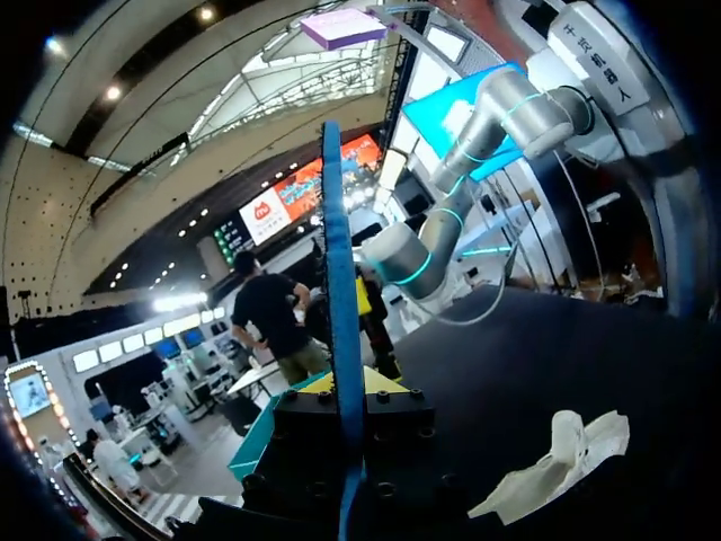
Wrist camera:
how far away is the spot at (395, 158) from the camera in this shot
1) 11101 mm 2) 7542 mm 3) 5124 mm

3

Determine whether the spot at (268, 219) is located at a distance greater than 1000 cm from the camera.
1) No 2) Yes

1

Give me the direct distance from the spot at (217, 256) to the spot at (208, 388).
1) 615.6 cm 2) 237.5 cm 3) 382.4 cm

3

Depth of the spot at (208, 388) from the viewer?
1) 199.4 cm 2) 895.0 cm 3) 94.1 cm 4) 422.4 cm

4

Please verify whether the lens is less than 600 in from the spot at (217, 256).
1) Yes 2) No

1

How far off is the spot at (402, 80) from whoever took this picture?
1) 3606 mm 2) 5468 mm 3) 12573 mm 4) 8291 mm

1

